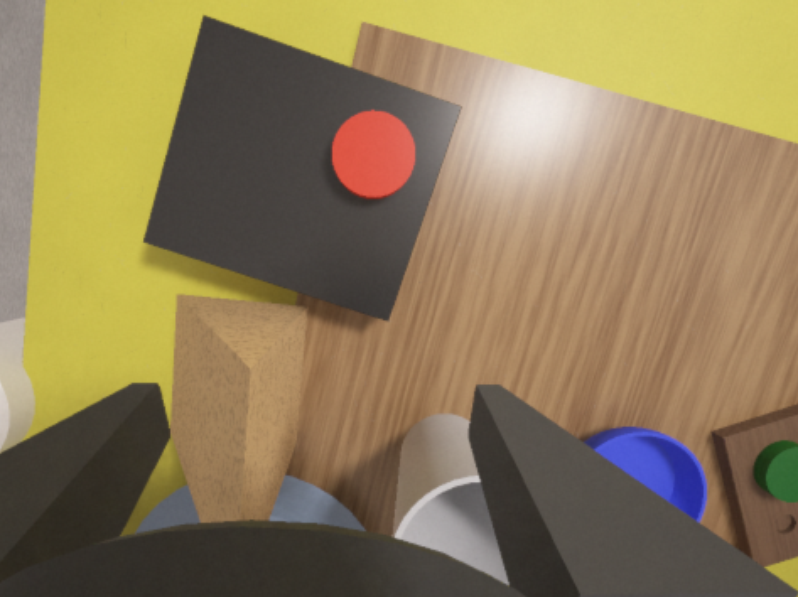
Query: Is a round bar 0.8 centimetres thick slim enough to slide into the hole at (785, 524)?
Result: yep
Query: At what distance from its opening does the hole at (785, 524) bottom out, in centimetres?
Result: 0.3
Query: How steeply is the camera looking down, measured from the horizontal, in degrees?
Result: 81
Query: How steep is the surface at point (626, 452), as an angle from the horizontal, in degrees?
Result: 0
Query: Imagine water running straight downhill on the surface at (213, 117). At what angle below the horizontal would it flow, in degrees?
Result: 0
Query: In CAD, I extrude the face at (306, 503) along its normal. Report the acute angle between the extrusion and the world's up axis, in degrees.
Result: 13
